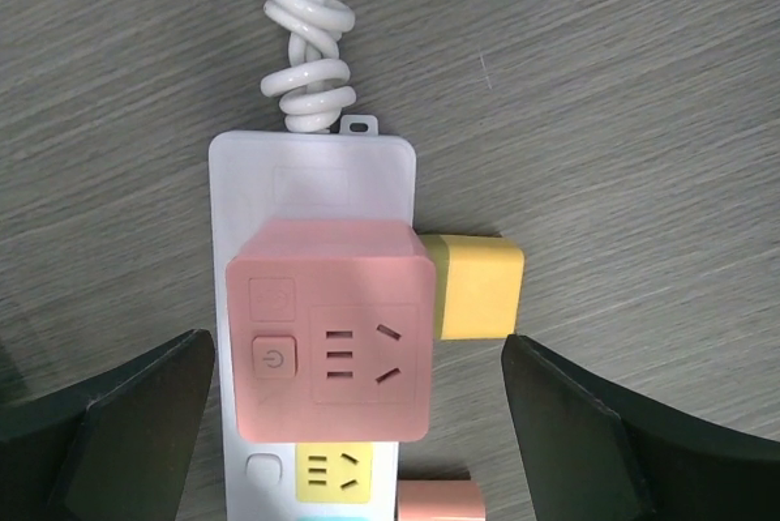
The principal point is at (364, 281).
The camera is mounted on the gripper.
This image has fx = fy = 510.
Operator: I'm trying to figure out where the power strip is compared to the tips of the gripper fingers. Can you give me x, y, z in mm? The axes follow the camera: x right, y down, z forward.
Robot: -34, -57, 43
